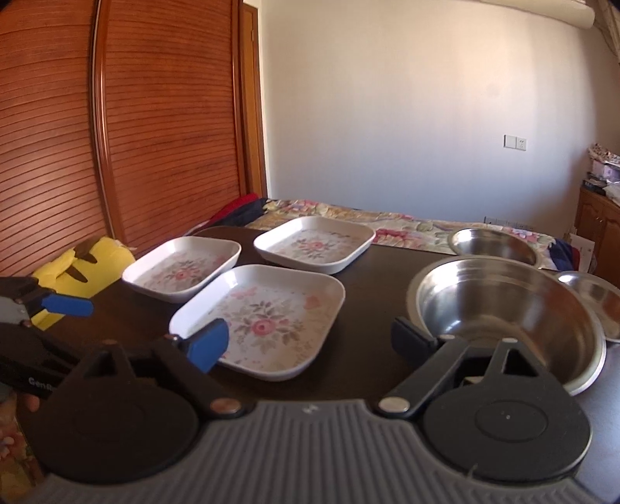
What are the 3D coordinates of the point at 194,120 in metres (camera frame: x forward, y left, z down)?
(0.959, 0.470, -0.523)

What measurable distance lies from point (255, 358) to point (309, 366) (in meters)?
0.047

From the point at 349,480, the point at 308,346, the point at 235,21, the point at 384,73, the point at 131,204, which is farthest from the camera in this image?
the point at 384,73

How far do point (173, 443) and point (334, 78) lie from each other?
2.266 meters

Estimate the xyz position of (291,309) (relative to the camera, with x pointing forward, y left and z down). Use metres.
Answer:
(0.292, 0.024, 0.056)

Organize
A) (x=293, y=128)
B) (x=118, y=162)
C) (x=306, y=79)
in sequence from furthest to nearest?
(x=293, y=128) > (x=306, y=79) > (x=118, y=162)

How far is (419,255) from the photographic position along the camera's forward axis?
0.391m

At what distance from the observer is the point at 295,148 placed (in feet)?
7.243

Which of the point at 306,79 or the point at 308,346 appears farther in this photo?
the point at 306,79

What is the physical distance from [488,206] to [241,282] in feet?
6.583

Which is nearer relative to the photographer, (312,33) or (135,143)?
(135,143)

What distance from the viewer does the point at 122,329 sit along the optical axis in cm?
25.8

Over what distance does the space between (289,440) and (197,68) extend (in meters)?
1.236

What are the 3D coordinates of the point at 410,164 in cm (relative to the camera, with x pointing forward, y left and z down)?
(190.6, -68.9, -64.8)

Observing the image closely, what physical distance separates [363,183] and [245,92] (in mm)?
1186

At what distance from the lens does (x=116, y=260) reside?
609mm

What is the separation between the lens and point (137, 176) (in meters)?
0.783

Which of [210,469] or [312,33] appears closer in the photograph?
[210,469]

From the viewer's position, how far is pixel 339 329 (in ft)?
0.869

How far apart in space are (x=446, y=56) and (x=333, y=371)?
212.4 cm

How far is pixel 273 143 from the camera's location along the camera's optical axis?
2268 millimetres

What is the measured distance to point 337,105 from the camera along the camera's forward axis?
193.4 centimetres

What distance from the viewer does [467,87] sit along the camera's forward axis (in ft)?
4.936
